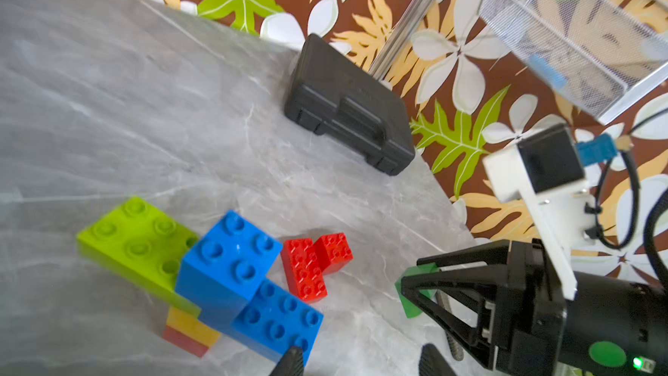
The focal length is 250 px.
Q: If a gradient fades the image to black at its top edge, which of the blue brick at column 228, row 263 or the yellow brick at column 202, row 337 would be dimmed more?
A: the blue brick
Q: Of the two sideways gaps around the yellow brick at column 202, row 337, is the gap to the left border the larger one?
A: no
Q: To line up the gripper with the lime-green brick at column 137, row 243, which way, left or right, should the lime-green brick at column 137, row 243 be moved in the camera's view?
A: right
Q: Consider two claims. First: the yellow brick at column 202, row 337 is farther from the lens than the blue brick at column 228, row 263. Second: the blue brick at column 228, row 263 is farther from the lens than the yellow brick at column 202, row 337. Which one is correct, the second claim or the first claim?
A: the first claim
